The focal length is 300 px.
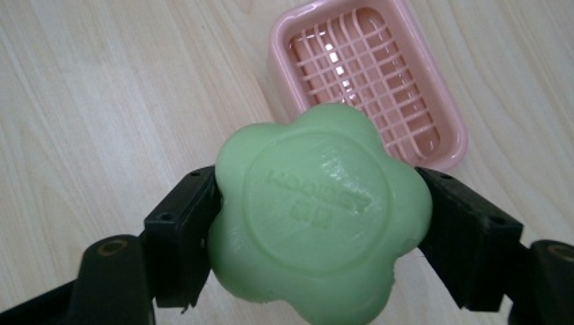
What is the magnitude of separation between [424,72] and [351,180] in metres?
0.136

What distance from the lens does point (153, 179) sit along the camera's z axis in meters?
0.192

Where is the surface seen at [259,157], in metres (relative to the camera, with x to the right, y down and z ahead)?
(-0.007, -0.001, 0.076)

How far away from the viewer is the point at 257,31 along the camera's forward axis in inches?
7.96

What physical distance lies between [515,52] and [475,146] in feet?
0.242

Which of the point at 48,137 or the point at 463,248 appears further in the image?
the point at 48,137

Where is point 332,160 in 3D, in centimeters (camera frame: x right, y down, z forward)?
(1.1, 0.0, 7.2)

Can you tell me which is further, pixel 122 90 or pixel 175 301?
pixel 122 90

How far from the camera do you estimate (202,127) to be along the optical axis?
0.196 metres

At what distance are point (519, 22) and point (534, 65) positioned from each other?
3.3 centimetres

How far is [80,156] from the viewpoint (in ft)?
0.629

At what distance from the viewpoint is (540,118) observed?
20.3 cm

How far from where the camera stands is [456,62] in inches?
8.04

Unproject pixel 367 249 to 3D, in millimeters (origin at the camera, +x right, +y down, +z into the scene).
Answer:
(19, 21, 70)

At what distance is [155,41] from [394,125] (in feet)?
0.555

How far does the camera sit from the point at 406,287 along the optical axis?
0.194 metres

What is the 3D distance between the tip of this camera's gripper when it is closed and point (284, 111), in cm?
9.6

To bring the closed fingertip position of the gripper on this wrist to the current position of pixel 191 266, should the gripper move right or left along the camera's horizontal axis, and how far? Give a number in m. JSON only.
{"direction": "left", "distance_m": 0.032}

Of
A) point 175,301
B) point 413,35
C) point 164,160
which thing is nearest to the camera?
point 175,301

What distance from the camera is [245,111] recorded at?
0.198 m

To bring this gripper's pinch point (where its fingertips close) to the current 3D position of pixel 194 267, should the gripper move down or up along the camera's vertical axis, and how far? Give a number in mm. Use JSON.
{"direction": "down", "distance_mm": 19}

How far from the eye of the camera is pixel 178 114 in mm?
196

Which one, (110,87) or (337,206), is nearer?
(337,206)

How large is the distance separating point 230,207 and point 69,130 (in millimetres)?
176

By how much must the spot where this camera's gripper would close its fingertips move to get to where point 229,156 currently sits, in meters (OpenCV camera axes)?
(-0.024, -0.008, -0.033)

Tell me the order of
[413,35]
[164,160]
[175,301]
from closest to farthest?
[175,301] → [413,35] → [164,160]

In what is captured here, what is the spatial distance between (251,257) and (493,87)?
215 millimetres
